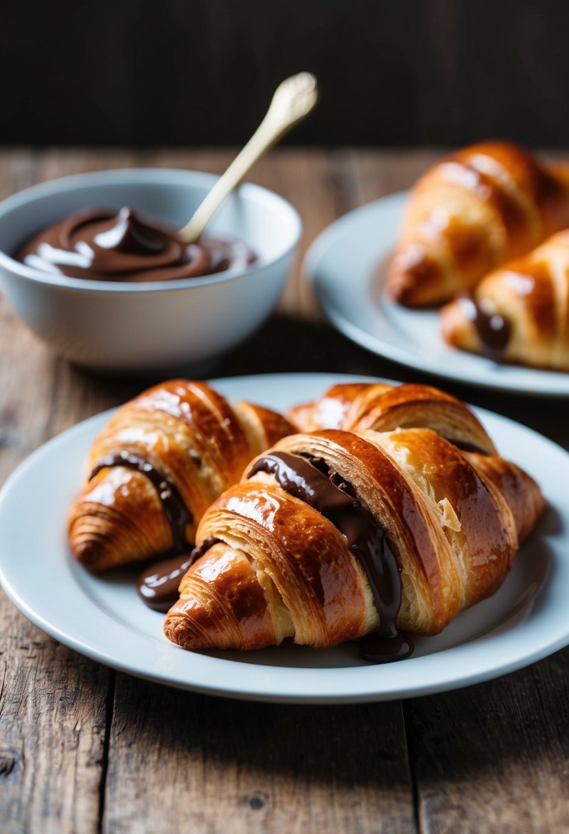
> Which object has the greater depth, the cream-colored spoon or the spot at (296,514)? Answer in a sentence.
The farther one is the cream-colored spoon.
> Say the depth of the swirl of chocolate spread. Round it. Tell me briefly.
Roughly 72cm.
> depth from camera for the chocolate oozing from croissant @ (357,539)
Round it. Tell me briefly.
53cm or so.
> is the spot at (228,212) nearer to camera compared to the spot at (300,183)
Yep.
